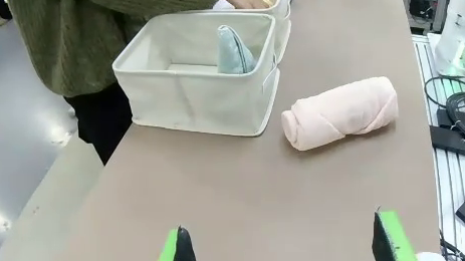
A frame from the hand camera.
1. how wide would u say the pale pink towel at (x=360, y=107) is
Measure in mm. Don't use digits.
eighty-three millimetres
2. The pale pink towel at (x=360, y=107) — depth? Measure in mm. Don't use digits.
six hundred twelve millimetres
